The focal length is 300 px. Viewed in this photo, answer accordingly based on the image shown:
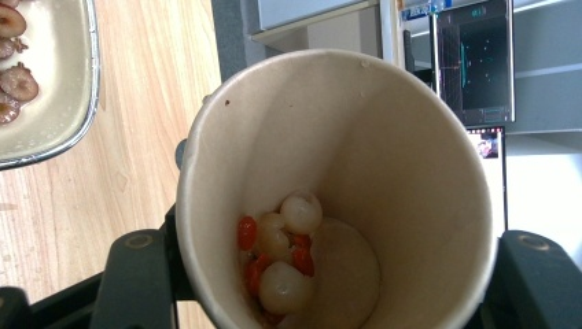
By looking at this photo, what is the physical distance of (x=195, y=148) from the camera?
73mm

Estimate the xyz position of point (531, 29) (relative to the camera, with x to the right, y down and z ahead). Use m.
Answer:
(1.278, -0.717, 1.559)

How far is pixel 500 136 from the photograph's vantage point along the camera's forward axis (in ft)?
4.840

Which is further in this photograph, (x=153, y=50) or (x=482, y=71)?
(x=482, y=71)

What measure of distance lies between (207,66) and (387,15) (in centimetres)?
110.5

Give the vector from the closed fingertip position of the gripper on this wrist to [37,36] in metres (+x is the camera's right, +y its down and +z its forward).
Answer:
(-0.147, -0.079, 0.050)

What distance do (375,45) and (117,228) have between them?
1302 mm

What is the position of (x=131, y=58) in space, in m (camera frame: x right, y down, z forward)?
(-0.172, -0.116, 0.321)

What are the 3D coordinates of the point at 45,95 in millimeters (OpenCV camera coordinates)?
(-133, -38, 162)

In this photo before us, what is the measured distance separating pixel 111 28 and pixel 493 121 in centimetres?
169.4

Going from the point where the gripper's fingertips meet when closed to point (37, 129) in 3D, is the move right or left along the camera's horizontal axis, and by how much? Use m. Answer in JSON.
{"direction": "left", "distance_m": 0.138}

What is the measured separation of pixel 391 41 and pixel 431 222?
4.433 ft

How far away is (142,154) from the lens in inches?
12.97

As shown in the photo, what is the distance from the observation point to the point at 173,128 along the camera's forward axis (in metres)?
0.370

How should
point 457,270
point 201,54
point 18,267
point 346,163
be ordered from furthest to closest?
1. point 201,54
2. point 18,267
3. point 346,163
4. point 457,270

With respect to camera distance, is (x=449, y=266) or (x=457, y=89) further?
(x=457, y=89)

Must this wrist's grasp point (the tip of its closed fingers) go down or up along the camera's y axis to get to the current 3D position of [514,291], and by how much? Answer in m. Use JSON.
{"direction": "down", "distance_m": 0.016}

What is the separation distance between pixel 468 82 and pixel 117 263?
1795 mm

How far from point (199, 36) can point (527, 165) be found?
3100mm

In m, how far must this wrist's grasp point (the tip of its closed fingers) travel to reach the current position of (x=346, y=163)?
0.022

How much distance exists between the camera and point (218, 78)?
0.447 metres

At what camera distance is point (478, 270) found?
6.3cm

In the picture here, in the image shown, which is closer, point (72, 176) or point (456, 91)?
point (72, 176)

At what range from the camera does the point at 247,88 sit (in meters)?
0.087

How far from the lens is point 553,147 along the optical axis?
8.366ft

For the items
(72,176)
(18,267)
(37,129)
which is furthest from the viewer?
(72,176)

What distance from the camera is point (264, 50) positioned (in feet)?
5.540
